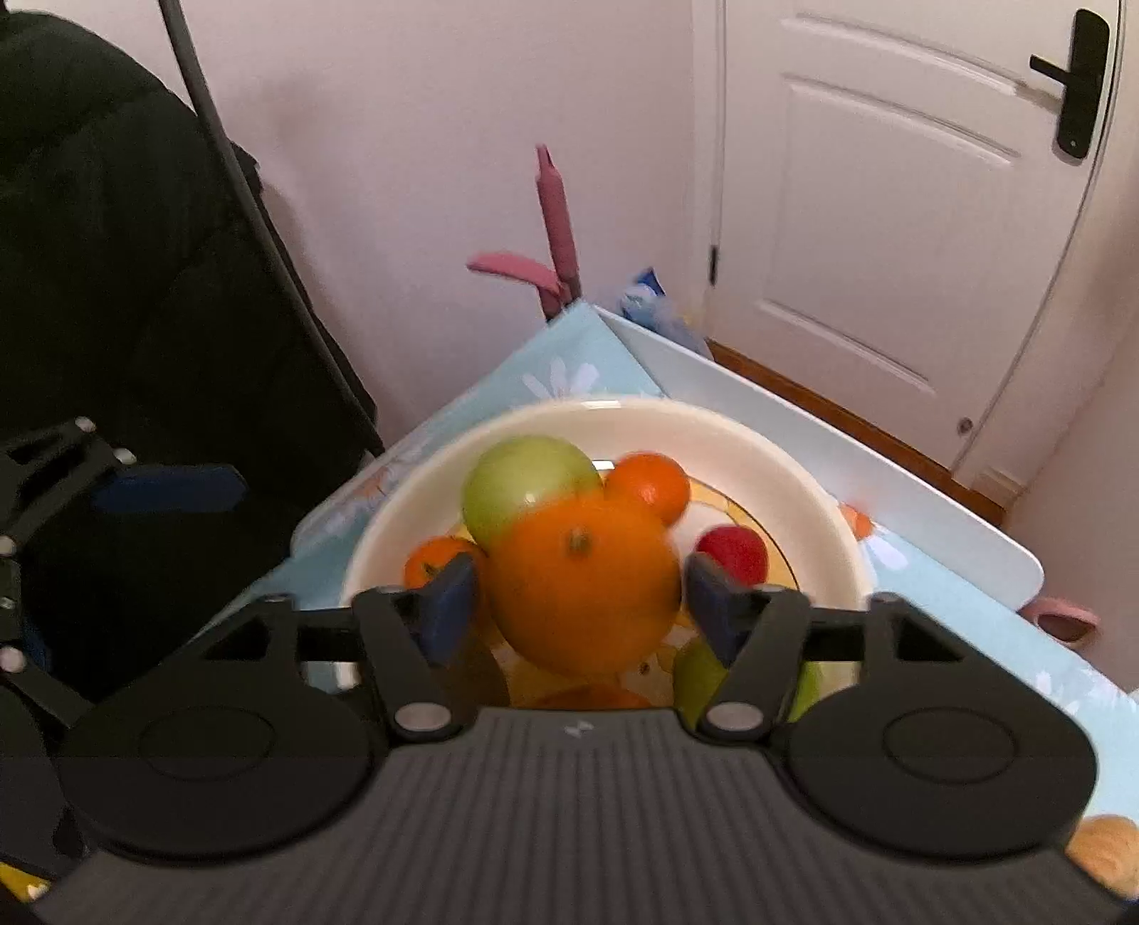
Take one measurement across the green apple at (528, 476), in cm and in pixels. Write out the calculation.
Physical size ≈ 5.2 cm
Edges: (461, 516), (576, 448)
Apparent size = √((576 - 461)² + (516 - 448)²) = 134 px
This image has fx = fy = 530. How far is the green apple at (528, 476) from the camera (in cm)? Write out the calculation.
Distance from the camera = focal length · physical size / apparent size = 530 · 5.2 / 134 = 20.6 cm
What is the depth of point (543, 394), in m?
0.255
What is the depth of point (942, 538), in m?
0.195
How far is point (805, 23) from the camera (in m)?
0.691
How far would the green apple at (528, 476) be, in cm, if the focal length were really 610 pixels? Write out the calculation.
Distance from the camera = focal length · physical size / apparent size = 610 · 5.2 / 134 = 23.7 cm
